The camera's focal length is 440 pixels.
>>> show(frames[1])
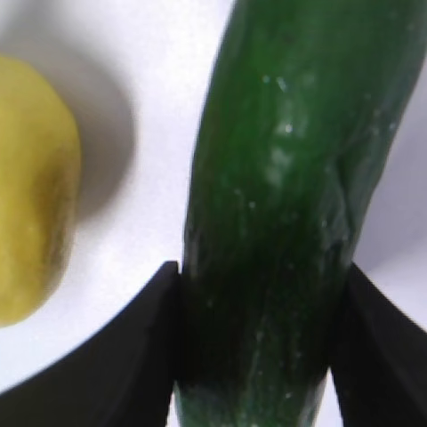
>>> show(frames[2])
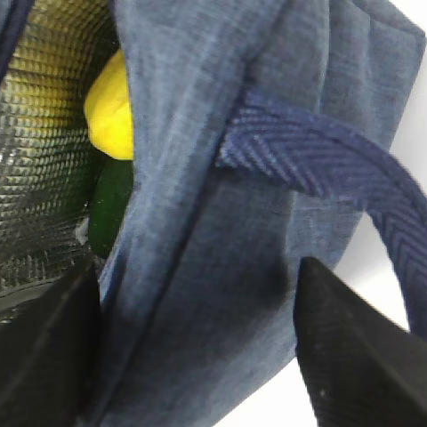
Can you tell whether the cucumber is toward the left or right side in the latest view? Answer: Left
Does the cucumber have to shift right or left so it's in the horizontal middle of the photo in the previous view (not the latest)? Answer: Left
